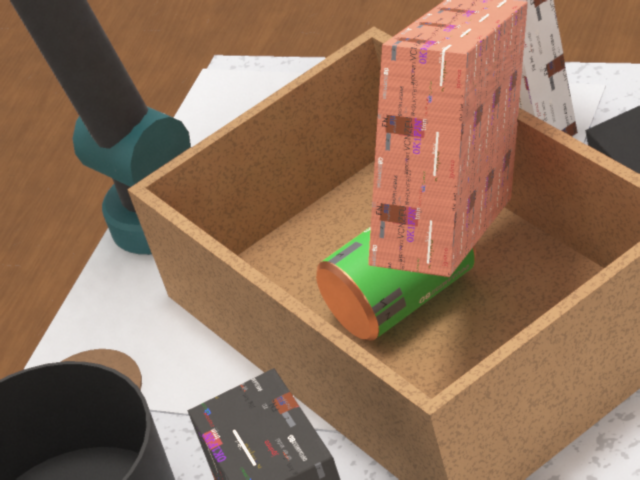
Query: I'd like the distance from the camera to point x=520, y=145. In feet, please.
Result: approximately 5.2 ft
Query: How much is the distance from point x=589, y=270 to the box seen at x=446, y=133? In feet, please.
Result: approximately 0.9 ft
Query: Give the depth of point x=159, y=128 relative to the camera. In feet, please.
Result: approximately 5.5 ft
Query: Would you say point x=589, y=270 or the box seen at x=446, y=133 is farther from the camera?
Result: point x=589, y=270
